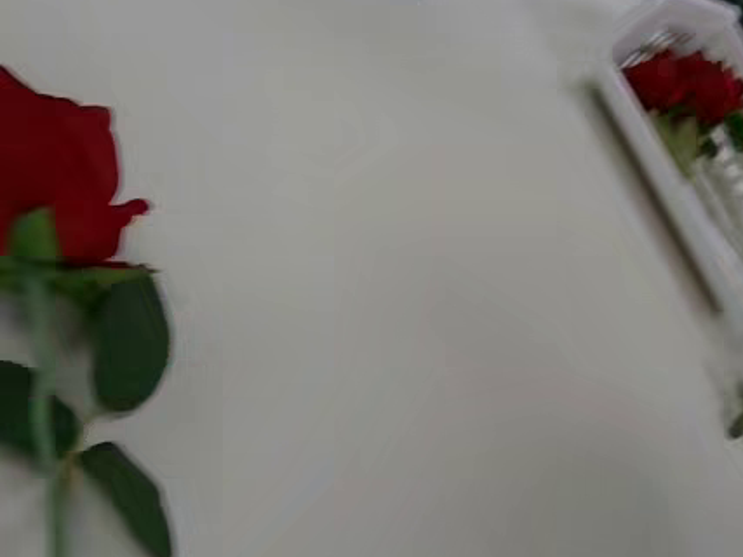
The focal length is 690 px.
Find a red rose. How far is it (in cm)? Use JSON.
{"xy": [68, 161], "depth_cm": 24.1}
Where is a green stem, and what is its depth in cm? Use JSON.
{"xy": [35, 291], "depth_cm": 24.6}
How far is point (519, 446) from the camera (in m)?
0.443
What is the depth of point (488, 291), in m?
0.486
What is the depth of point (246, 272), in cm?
35.3
